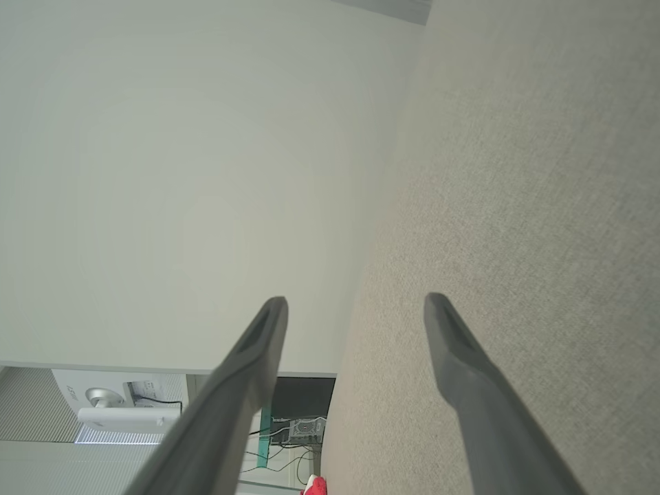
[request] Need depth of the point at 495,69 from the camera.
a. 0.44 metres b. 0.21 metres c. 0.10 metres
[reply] b
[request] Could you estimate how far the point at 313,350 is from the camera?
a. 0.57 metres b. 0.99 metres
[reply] b
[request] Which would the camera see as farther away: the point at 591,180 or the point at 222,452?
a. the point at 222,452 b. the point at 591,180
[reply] b
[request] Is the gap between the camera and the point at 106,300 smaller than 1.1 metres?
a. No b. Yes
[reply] b
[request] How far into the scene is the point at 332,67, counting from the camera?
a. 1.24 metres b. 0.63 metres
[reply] b
